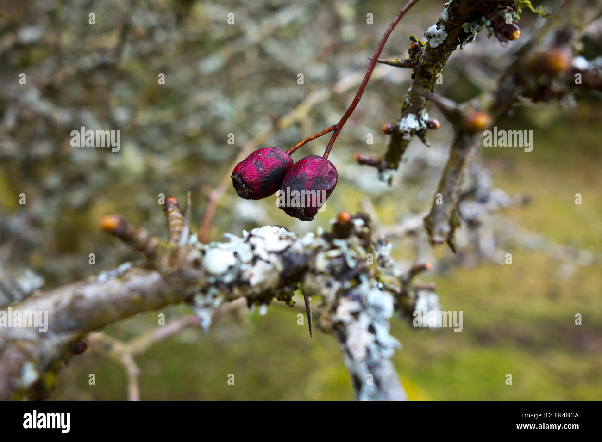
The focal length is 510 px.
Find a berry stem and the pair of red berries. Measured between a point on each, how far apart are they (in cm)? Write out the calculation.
Berry stem: at (310, 139), depth ~ 8.8 cm
Pair of red berries: at (288, 178), depth ~ 9.1 cm
Difference across the image ~ 0.8 cm
Depth difference = 9.1 - 8.8 = 0.3 cm
Total distance = sqrt(difference across the image**2 + depth difference**2) = sqrt(0.8**2 + 0.3**2) = 0.9 cm
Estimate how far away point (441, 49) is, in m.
0.082
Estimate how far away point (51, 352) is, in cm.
7.8
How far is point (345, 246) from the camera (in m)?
0.084
